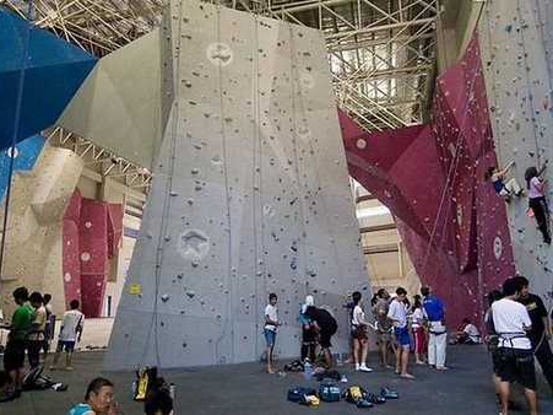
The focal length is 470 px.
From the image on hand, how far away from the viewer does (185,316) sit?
6.70m

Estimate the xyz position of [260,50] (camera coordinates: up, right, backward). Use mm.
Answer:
(2794, -286, -8452)

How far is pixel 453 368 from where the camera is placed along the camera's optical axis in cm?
653

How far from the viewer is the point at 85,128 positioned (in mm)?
8174

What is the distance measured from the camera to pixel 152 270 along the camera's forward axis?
21.9 feet

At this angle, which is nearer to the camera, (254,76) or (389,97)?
(254,76)

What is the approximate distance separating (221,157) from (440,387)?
4.54m

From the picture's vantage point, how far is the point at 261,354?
716 cm

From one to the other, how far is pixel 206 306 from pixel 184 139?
2571mm

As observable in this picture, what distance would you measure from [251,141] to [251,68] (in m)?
1.38

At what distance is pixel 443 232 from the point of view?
10977mm

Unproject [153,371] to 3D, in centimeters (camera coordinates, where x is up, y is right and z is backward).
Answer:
(-144, -108, -414)

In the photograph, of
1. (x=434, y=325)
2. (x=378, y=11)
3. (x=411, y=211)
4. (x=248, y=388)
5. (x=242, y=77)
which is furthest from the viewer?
(x=378, y=11)

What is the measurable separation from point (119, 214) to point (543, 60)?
20380 millimetres

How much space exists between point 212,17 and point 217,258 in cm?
416

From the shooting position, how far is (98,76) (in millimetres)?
8269

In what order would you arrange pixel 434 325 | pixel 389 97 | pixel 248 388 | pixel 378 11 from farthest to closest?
pixel 389 97, pixel 378 11, pixel 434 325, pixel 248 388

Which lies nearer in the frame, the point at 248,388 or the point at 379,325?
the point at 248,388

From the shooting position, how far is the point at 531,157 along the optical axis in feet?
19.0

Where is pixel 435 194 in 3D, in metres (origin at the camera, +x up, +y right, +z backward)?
(0.30, 3.76, -11.17)

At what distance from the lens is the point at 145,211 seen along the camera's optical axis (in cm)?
688

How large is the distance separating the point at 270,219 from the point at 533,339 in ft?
14.2

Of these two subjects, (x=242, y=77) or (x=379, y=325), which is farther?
(x=242, y=77)
